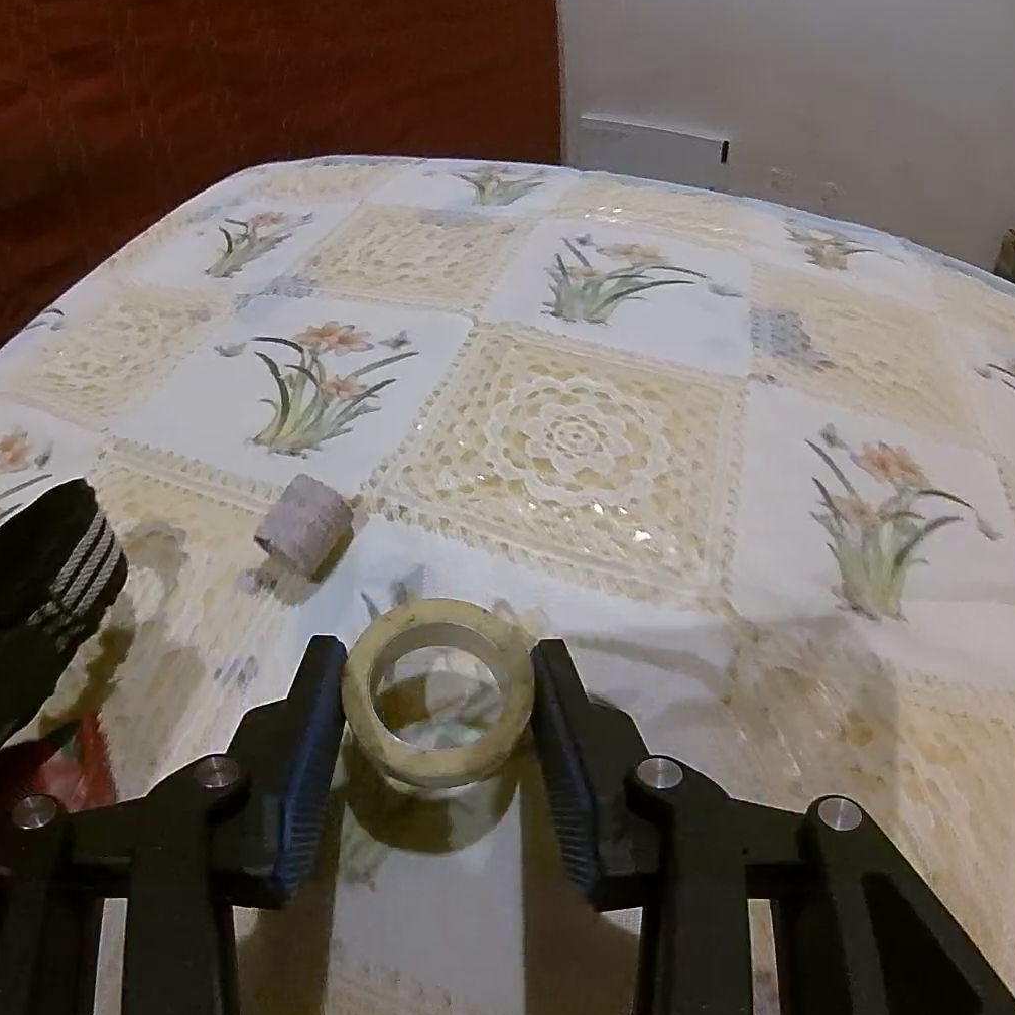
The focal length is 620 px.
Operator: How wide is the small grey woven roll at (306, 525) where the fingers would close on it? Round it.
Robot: 2 cm
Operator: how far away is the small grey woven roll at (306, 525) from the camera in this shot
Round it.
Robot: 16 cm
